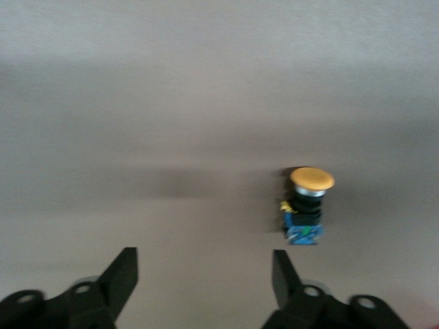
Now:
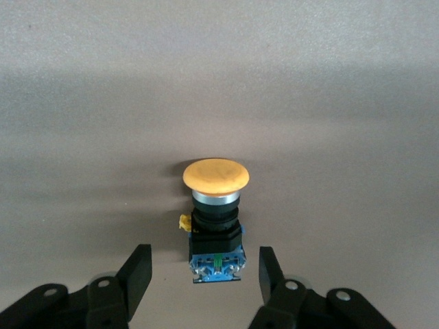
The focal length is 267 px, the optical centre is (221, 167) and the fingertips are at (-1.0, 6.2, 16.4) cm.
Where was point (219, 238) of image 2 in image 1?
[308, 217]
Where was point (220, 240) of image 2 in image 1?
[309, 218]
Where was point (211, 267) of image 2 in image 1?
[300, 235]
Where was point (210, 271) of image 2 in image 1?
[299, 237]
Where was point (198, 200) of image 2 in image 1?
[299, 193]
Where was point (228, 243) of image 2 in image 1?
[313, 220]
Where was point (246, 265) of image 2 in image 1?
[323, 235]
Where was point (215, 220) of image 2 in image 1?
[307, 205]
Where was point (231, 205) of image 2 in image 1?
[319, 198]
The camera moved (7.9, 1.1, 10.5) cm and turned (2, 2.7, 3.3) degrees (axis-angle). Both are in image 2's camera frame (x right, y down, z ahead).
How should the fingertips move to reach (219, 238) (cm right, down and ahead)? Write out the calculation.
Match in image 1: (308, 217)
Lens distortion: small
With the camera's turn undone = (308, 217) rotated by (-2, -2.7, -3.3) degrees = (298, 221)
Shift in x = 298 - 219 = 79 px
Pixels from centre = 298 - 221 = 77 px
Depth = (focal length * move right - pixels from centre * move ahead) / shift = (267 * 7.9 - 77 * 10.5) / 79 = (2109.3 - 808.5) / 79 = 1300.8 / 79 = 16.5 cm
Right of the camera = (x - centre x) * depth / focal length = (219 - 221) * 16.5 / 267 = -0.1 cm
Down from the camera = (y - centre y) * depth / focal length = (238 - 167) * 16.5 / 267 = 4.4 cm
Offset = (right, down, depth) - fingertips = (-0.1, 4.4, 16.5) - (-1.0, 6.2, 16.4) = (0.9, -1.8, 0.1) cm
Between the fingers? maybe
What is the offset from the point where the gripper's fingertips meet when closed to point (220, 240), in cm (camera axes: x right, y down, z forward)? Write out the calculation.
Match in image 1: (309, 218)
Lens distortion: small
With the camera's turn undone = (309, 218) rotated by (-2, -2.7, -3.3) degrees = (299, 222)
Shift in x = 299 - 220 = 79 px
Pixels from centre = 299 - 221 = 78 px
Depth = (focal length * move right - pixels from centre * move ahead) / shift = (267 * 7.9 - 78 * 10.5) / 79 = (2109.3 - 819) / 79 = 1290.3 / 79 = 16.3 cm
Right of the camera = (x - centre x) * depth / focal length = (220 - 221) * 16.3 / 267 = -0.1 cm
Down from the camera = (y - centre y) * depth / focal length = (240 - 167) * 16.3 / 267 = 4.5 cm
Offset = (right, down, depth) - fingertips = (-0.1, 4.5, 16.3) - (-1.0, 6.2, 16.4) = (0.9, -1.7, -0.1) cm
Between the fingers? maybe
